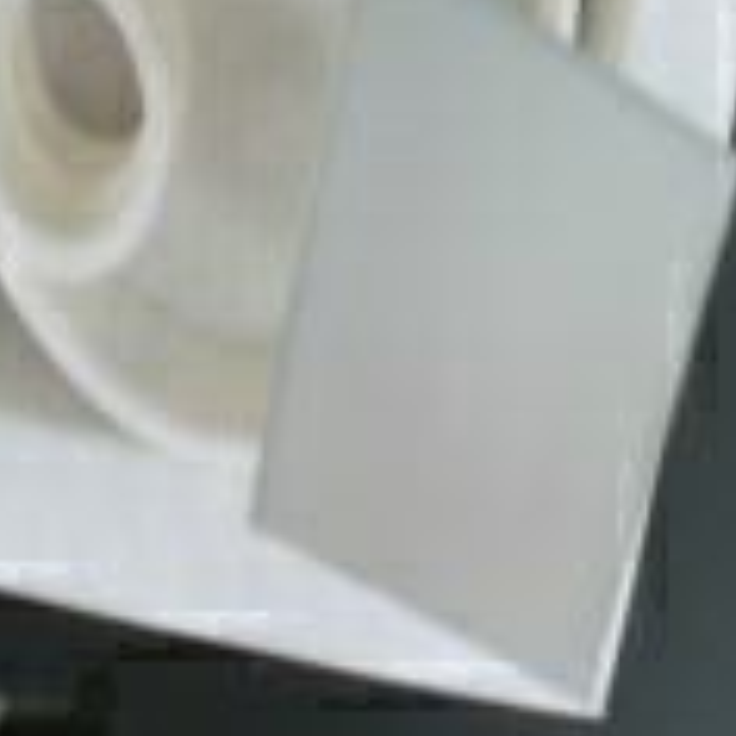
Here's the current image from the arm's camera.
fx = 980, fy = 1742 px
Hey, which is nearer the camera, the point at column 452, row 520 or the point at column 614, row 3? the point at column 452, row 520
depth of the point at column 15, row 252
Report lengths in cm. about 16.1 centimeters
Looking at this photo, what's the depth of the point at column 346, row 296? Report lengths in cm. about 9.1 centimeters
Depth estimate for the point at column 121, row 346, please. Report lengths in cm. about 17.4 centimeters
